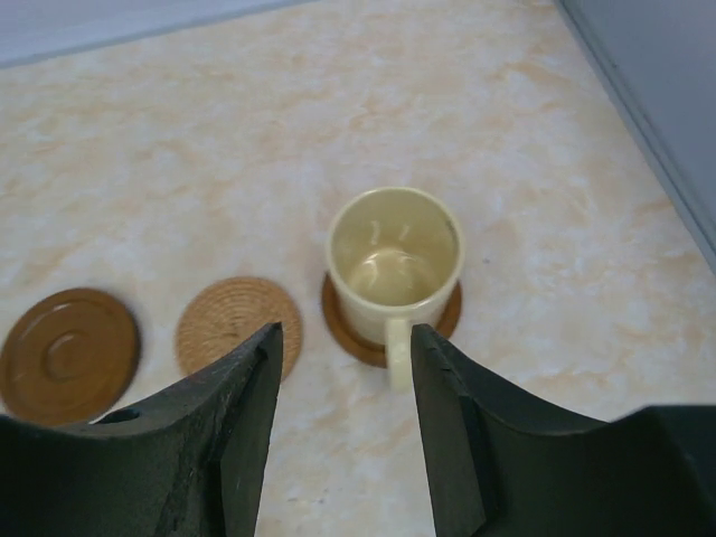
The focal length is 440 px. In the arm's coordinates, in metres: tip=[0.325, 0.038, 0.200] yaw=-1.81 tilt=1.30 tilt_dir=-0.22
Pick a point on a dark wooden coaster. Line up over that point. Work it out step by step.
Dark wooden coaster: pixel (371, 352)
Going straight down, the gripper lands at: (368, 407)
Error right in the image ≈ 0.003 m
Error up in the image ≈ 0.038 m
Image right, in the arm's axes = (cos(yaw), sin(yaw)) = (cos(-1.81), sin(-1.81)) = (-0.237, -0.972)
Image up, in the arm's axes = (-sin(yaw), cos(yaw)) = (0.972, -0.237)
Move = error right × image right + error up × image up = 0.003 × (-0.237, -0.972) + 0.038 × (0.972, -0.237) = (0.036, -0.012) m
Target = tip + move = (0.325, 0.038) + (0.036, -0.012) = (0.361, 0.026) m
Length of the move = √(0.036² + (-0.012)²) = 0.038 m
Lined up to begin with (within 0.02 m)? 0.038 ≥ 0.02, so no
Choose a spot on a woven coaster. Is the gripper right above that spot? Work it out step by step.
Woven coaster: pixel (235, 307)
Going straight down, the gripper lands at: (368, 407)
Error right in the image ≈ -0.104 m
Error up in the image ≈ 0.076 m
Image right, in the arm's axes = (cos(yaw), sin(yaw)) = (cos(-1.81), sin(-1.81)) = (-0.237, -0.972)
Image up, in the arm's axes = (-sin(yaw), cos(yaw)) = (0.972, -0.237)
Move = error right × image right + error up × image up = -0.104 × (-0.237, -0.972) + 0.076 × (0.972, -0.237) = (0.099, 0.083) m
Target = tip + move = (0.325, 0.038) + (0.099, 0.083) = (0.424, 0.121) m
Length of the move = √(0.099² + 0.083²) = 0.129 m
Lined up (within 0.02 m)? 0.129 ≥ 0.02, so no
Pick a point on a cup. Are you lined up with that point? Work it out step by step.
Cup: pixel (396, 243)
Going straight down, the gripper lands at: (368, 407)
Error right in the image ≈ 0.023 m
Error up in the image ≈ 0.108 m
Image right, in the arm's axes = (cos(yaw), sin(yaw)) = (cos(-1.81), sin(-1.81)) = (-0.237, -0.972)
Image up, in the arm's axes = (-sin(yaw), cos(yaw)) = (0.972, -0.237)
Move = error right × image right + error up × image up = 0.023 × (-0.237, -0.972) + 0.108 × (0.972, -0.237) = (0.100, -0.048) m
Target = tip + move = (0.325, 0.038) + (0.100, -0.048) = (0.425, -0.010) m
Length of the move = √(0.100² + (-0.048)²) = 0.111 m
Lined up (within 0.02 m)? 0.111 ≥ 0.02, so no
